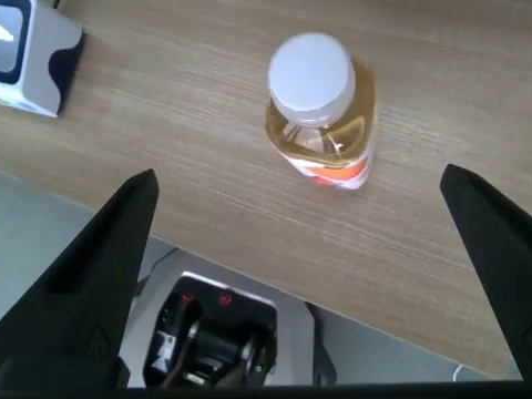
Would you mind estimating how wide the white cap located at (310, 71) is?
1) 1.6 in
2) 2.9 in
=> 1)
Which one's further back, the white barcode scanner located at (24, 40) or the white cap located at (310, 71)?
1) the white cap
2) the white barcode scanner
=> 2)
